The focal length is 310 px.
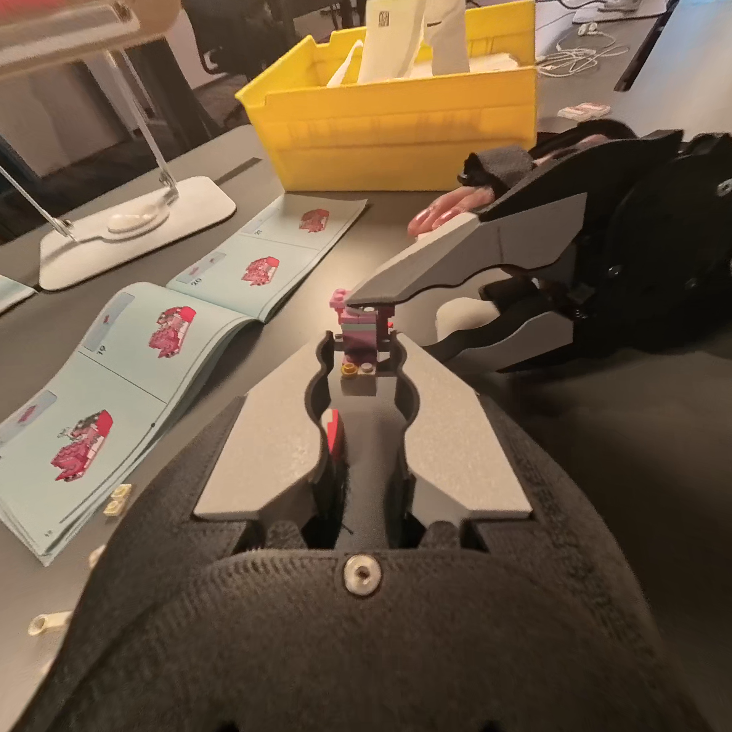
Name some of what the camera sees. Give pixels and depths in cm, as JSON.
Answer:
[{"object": "dark table", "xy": [554, 435], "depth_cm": 17.1}]

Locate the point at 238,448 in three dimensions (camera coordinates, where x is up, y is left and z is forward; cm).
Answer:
(-2.1, 3.2, 7.7)

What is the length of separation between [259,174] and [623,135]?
43.6 centimetres

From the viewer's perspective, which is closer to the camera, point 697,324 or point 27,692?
point 27,692

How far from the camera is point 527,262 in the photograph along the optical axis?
129 mm

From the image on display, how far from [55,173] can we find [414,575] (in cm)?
430.6

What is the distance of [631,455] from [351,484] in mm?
148

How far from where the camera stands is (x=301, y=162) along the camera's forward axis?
0.356m

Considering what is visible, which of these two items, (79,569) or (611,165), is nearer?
(611,165)

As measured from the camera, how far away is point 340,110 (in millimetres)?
297

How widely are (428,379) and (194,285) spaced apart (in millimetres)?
277

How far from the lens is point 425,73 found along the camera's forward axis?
1.197ft

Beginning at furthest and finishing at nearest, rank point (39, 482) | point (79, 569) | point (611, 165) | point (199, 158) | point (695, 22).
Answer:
1. point (695, 22)
2. point (199, 158)
3. point (39, 482)
4. point (79, 569)
5. point (611, 165)

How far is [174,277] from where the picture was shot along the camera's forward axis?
307 mm

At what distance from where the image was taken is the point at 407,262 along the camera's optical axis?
129mm

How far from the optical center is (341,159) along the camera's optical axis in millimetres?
342

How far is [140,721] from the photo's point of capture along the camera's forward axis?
3.7cm

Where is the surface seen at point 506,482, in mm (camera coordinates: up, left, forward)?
(-26, -32, 69)
